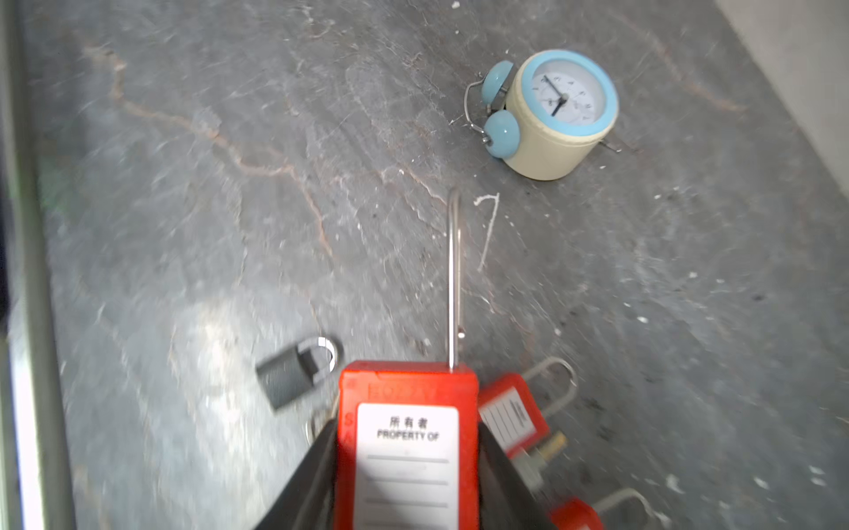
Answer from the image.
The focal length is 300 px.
Question: If the black padlock at pixel x=290, y=373 is tapped gently on its left side as the camera sees it, so it shifts a bit, are the alarm clock and the black padlock at pixel x=290, y=373 further apart or closer together afterwards?
Answer: Closer together.

Question: Treated as a south-up map, would the red padlock at pixel x=407, y=454 lie to the south of the alarm clock?
Answer: No.

Question: For the black padlock at pixel x=290, y=373 and the red padlock at pixel x=407, y=454 to be equally far from the camera by moving only the red padlock at pixel x=407, y=454, should the red padlock at pixel x=407, y=454 go away from the camera or toward the camera?
Answer: Away from the camera.

Question: Moving a pointer rightward across the image, is the black padlock at pixel x=290, y=373 reached after the alarm clock?
Answer: No.

